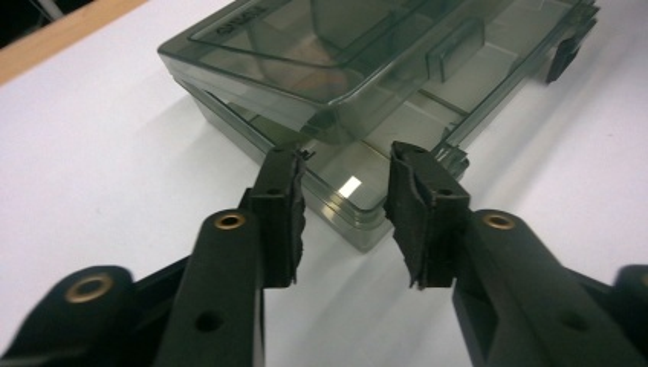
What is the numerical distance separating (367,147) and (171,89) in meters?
0.134

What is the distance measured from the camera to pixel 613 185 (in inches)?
5.84

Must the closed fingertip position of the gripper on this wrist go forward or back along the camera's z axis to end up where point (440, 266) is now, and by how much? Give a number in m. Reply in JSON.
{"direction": "back", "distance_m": 0.034}

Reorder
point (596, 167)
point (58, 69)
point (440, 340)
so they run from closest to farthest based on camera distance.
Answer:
point (440, 340)
point (596, 167)
point (58, 69)

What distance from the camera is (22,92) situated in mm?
224

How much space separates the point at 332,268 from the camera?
0.140m

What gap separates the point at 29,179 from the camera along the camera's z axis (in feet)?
0.596

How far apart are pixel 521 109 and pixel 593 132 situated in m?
0.034

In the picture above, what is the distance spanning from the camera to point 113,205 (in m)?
0.167

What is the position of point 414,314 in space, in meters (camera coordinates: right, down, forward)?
(0.036, 0.051, 0.127)

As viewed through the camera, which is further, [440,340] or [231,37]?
[231,37]

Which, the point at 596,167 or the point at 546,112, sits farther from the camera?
the point at 546,112

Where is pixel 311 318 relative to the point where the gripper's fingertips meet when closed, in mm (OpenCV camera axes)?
(-15, 47, 17)

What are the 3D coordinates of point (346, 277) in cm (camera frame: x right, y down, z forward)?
(1.0, 3.9, 13.7)

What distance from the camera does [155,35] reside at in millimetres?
247

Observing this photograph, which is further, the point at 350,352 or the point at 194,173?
the point at 194,173

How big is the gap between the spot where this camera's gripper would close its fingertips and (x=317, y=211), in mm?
39

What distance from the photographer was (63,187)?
6.97 inches

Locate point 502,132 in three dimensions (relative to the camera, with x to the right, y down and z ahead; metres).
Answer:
(0.093, -0.026, 0.170)

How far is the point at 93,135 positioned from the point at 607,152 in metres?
0.277

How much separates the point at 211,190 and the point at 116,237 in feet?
0.160

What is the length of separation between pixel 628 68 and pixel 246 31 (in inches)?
8.38

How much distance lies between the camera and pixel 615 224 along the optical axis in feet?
0.456

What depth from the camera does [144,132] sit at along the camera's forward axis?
194mm

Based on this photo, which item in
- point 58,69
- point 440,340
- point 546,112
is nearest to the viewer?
point 440,340

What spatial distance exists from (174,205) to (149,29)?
0.548 ft

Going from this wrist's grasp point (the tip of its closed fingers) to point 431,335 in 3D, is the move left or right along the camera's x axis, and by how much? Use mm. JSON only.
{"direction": "right", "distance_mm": 30}
